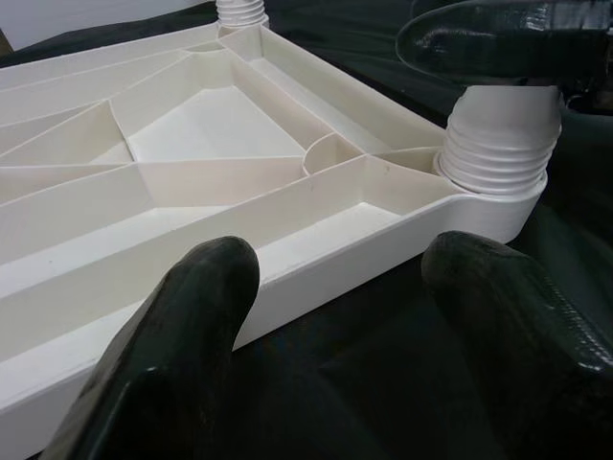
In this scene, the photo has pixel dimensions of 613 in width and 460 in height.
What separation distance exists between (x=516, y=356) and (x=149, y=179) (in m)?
0.198

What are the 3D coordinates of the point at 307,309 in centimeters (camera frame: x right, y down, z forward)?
(0.1, 3.4, 17.0)

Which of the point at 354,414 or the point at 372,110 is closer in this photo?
the point at 354,414

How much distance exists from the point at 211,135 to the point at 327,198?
12.5 centimetres

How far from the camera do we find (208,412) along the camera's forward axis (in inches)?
2.66

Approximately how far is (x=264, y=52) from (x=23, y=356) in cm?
33.6

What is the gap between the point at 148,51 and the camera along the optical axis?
1.147ft

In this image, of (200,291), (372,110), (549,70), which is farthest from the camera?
(372,110)

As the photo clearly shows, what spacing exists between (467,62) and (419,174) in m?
0.066

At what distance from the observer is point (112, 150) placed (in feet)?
0.901

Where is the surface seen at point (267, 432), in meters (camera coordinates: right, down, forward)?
(-0.013, 0.072, 0.140)

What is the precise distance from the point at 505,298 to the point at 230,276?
5.2cm

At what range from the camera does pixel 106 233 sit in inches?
8.45

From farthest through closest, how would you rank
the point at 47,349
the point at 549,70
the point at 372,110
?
the point at 372,110, the point at 47,349, the point at 549,70

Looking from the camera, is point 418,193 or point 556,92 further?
point 418,193

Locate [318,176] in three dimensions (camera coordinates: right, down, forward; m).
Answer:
(0.006, -0.026, 0.190)

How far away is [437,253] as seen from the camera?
0.309 feet

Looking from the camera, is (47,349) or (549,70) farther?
(47,349)

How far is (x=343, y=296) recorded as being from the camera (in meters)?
0.182

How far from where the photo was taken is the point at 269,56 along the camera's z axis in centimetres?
38.2

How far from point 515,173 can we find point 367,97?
5.15 inches

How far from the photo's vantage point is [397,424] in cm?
13.7

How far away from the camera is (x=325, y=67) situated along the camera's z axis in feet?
0.983
